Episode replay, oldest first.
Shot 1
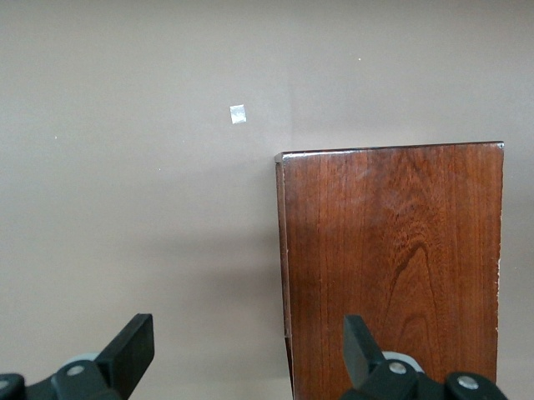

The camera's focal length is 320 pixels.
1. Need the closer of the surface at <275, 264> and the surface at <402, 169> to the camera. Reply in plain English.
Comparing the surface at <275, 264> and the surface at <402, 169>, the smaller distance from the camera belongs to the surface at <402, 169>.
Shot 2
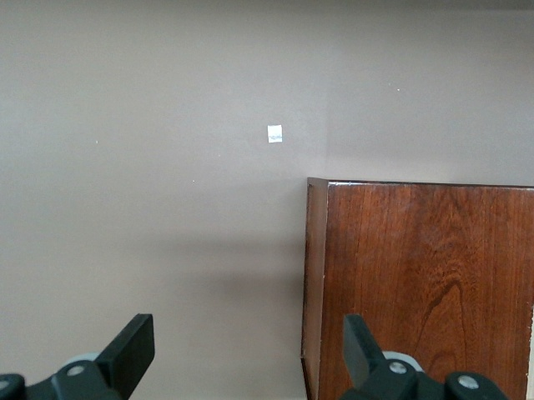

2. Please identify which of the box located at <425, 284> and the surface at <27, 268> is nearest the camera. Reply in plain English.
In the depth comparison of the box located at <425, 284> and the surface at <27, 268>, the closer one is the box located at <425, 284>.
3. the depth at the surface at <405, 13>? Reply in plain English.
The z-distance from the camera to the surface at <405, 13> is 21.5 in.
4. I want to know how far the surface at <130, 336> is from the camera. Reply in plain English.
The distance from the camera to the surface at <130, 336> is 5.1 in.
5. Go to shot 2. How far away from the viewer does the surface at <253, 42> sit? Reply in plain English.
From the lens, the surface at <253, 42> is about 21.6 in away.
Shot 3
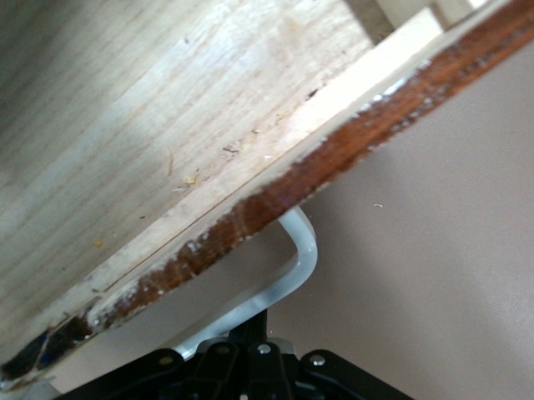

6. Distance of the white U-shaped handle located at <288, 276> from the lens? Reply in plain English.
The camera is separated from the white U-shaped handle located at <288, 276> by 5.7 in.
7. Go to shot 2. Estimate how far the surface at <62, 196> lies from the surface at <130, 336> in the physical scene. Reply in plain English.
The 3D distance between the surface at <130, 336> and the surface at <62, 196> comes to 21.5 in.
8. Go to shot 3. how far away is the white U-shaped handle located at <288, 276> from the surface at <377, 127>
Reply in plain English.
The distance from the surface at <377, 127> to the white U-shaped handle located at <288, 276> is 3.2 in.
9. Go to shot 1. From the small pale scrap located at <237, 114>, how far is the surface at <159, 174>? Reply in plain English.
Between the small pale scrap located at <237, 114> and the surface at <159, 174>, the distance is 6.7 in.
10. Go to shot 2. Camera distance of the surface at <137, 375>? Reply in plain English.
The depth of the surface at <137, 375> is 5.3 in.
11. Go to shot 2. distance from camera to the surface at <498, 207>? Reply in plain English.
Seen from the camera, the surface at <498, 207> lies at a depth of 14.6 in.
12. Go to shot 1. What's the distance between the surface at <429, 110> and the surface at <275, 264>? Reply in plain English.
A straight line from the surface at <429, 110> to the surface at <275, 264> would be 15.2 in long.
